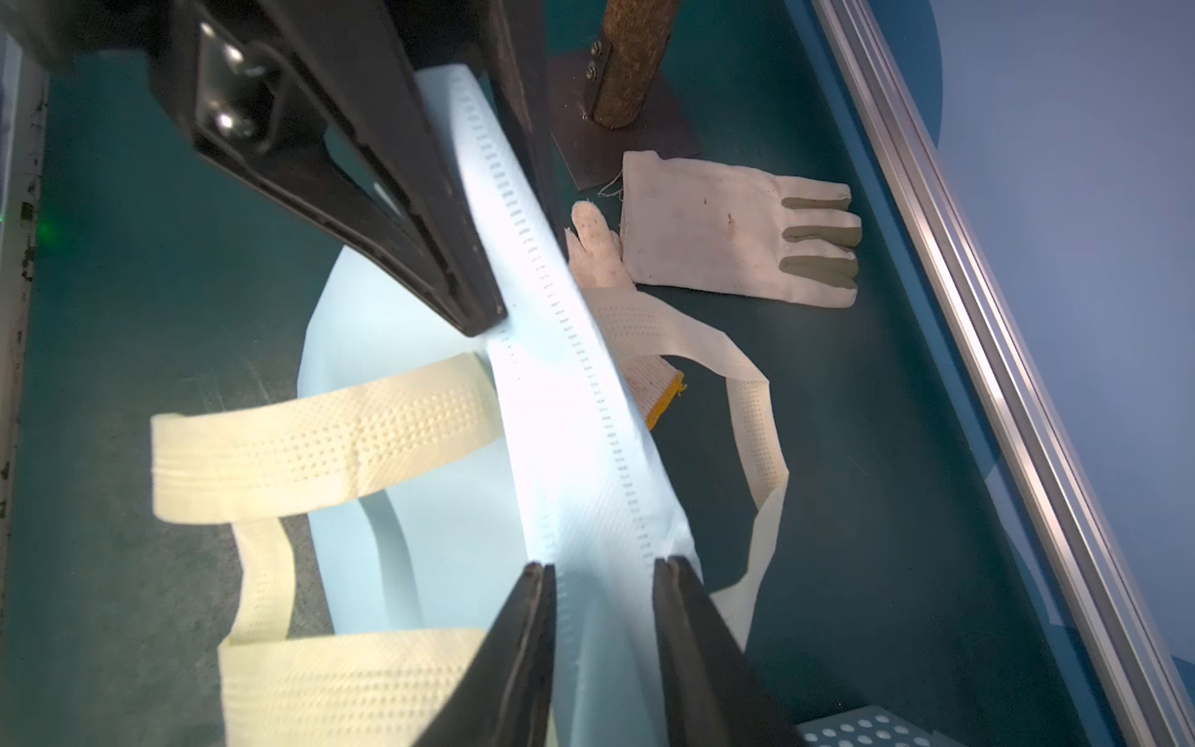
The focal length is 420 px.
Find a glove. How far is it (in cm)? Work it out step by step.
Pixel: (724, 229)
Edge pixels: (731, 293), (747, 168)
Apparent size = sqrt((747 - 731)^2 + (293 - 168)^2) = 126 px
Actual size: about 12.9 cm
Distance from the camera = focal length * actual size / apparent size = 420 * 12.9 / 126 = 43.0 cm
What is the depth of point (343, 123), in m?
0.081
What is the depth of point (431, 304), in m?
0.108
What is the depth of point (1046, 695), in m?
0.355
